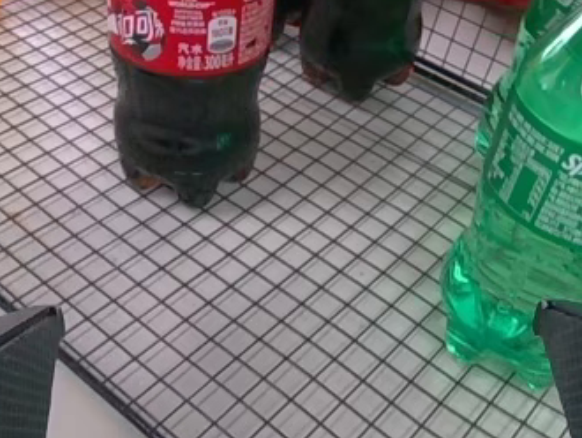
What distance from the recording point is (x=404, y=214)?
0.322 m

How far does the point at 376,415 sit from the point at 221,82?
0.134 metres

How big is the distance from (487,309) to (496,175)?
0.050m

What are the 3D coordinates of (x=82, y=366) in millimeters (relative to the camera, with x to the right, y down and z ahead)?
(-73, 51, 237)

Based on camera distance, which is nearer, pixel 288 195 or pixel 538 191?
pixel 538 191

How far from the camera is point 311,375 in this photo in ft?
0.824

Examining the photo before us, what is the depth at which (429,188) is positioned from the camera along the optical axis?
339 mm

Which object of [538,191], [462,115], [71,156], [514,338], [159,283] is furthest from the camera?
[462,115]

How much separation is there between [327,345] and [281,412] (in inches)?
1.38

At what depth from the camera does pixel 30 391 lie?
0.083 metres

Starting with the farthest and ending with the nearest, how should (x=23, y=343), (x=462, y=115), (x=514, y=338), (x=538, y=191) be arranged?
1. (x=462, y=115)
2. (x=514, y=338)
3. (x=538, y=191)
4. (x=23, y=343)

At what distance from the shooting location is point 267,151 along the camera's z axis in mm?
341

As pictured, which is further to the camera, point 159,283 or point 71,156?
point 71,156

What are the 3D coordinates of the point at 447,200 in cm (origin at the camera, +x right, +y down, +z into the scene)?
(7.2, -0.8, 33.4)

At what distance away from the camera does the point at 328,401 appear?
9.60 inches

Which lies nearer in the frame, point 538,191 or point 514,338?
point 538,191

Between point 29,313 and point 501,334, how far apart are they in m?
0.190

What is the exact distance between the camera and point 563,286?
22.1cm

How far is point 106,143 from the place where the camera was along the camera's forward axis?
13.01 inches

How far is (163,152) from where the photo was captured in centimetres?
28.4

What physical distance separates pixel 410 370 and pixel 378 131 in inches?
5.68

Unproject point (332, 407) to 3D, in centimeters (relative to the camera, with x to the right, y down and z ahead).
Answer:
(1.5, 6.6, 24.3)

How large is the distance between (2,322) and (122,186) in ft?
0.757
